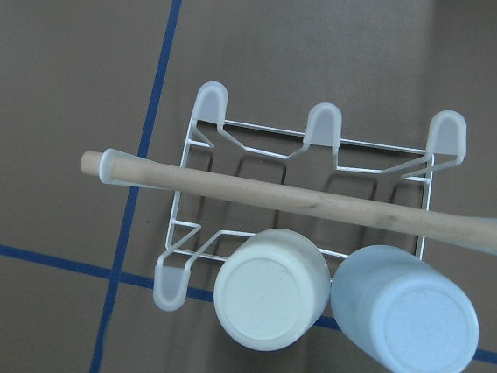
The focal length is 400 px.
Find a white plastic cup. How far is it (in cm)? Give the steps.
Position in the image: (272, 285)
Opposite edges: (234, 252), (309, 327)
Size in pixels = √((309 − 234)² + (327 − 252)²) = 106 px
True size ≈ 5.7 cm
Depth = focal length × true size / size in pixels = 400 × 5.7 / 106 = 21.5 cm
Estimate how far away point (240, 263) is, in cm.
22.9
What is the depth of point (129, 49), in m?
0.42
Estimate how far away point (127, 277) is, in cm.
39.3
